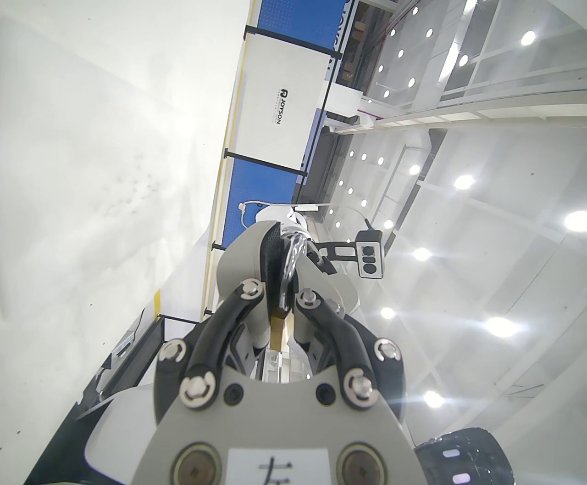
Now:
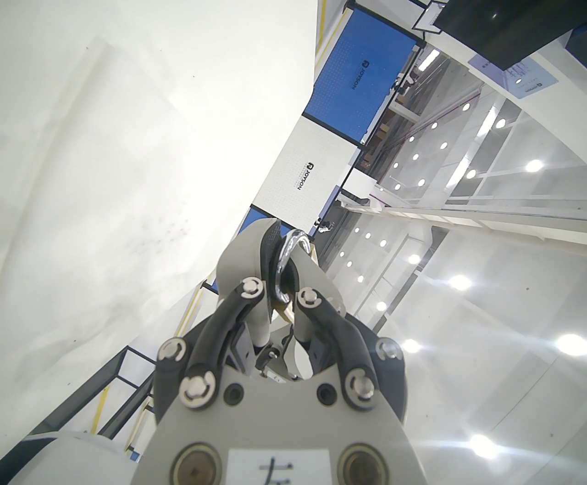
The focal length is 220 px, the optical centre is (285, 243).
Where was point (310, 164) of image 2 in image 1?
[283, 91]
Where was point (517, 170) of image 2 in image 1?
[512, 46]
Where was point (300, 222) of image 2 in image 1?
[287, 159]
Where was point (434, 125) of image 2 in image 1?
[414, 10]
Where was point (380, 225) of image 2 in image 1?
[375, 142]
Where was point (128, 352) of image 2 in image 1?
[166, 320]
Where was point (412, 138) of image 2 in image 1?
[393, 32]
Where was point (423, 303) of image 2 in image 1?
[429, 211]
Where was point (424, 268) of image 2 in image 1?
[426, 176]
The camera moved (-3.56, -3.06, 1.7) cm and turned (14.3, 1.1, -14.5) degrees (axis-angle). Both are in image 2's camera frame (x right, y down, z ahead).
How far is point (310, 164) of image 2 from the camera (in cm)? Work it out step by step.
Match in image 1: (283, 91)
Lens distortion: small
Without the rotation = (283, 91) rotated by (-14.3, -1.1, 14.5) degrees = (306, 164)
Parallax in x = 306 - 310 = -4 px, too small to triangulate
Estimated depth: about 305.5 cm
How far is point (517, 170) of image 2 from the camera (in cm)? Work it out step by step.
Match in image 1: (512, 46)
Lens distortion: too large to triangulate
Estimated depth: about 526.9 cm
